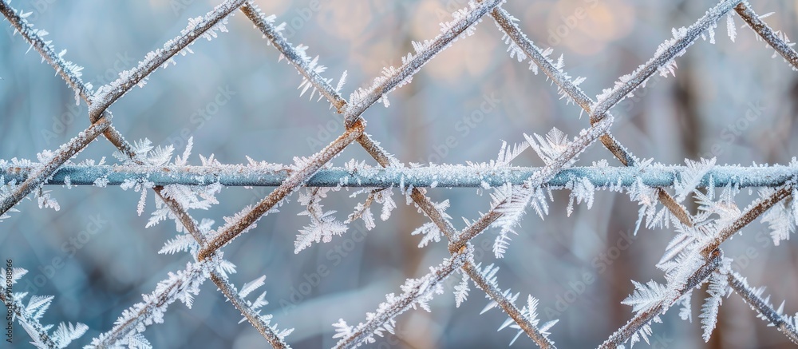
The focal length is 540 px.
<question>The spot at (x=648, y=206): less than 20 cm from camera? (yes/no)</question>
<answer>Yes.</answer>
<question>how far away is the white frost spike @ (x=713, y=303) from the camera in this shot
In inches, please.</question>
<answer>About 6.1 in.</answer>
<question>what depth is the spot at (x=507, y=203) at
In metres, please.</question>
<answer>About 0.149 m.</answer>
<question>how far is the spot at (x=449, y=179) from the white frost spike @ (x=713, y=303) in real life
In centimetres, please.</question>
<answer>About 8.4 cm.</answer>
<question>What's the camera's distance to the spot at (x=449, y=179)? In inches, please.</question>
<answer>About 6.0 in.</answer>
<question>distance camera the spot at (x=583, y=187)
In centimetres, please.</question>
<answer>About 15.0 cm.</answer>
